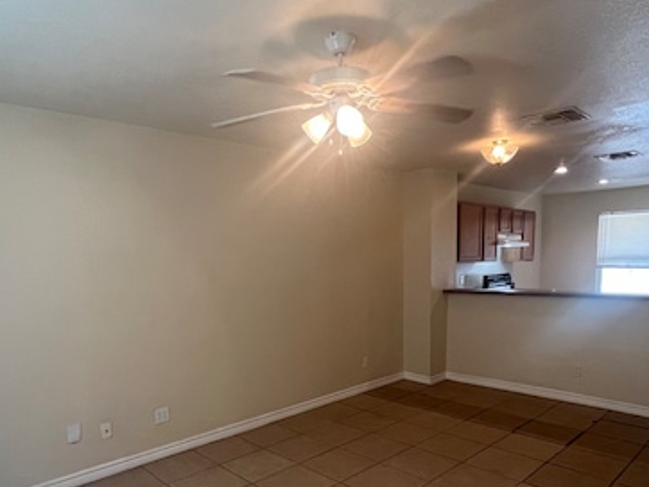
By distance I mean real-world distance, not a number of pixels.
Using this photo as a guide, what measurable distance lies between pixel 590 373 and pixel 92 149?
184 inches

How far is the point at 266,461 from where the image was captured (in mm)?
3124

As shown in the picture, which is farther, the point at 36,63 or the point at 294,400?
the point at 294,400

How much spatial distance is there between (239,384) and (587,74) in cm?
317

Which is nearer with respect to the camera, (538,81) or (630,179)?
(538,81)

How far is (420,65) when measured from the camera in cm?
226

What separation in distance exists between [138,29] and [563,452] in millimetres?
3740

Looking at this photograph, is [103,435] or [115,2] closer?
[115,2]

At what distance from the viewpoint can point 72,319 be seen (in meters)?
2.86

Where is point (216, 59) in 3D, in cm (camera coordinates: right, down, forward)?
(-53, -85, 233)

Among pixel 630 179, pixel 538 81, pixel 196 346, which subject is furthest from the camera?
pixel 630 179

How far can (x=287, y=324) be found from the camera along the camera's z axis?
4093 mm

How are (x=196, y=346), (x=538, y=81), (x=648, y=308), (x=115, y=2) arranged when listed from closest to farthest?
(x=115, y=2)
(x=538, y=81)
(x=196, y=346)
(x=648, y=308)

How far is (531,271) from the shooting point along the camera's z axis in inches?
310

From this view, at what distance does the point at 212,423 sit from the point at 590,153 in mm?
4412

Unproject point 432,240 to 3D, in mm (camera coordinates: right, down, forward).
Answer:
(1179, 32, 5145)

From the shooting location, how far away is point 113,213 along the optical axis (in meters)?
3.10

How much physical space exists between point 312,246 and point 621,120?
2.57 meters

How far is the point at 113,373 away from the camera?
3.00m

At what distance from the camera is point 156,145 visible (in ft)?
11.0

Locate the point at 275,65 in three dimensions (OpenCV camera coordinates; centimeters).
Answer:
(-26, -85, 242)

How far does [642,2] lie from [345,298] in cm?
319

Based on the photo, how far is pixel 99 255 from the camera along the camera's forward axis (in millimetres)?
3018
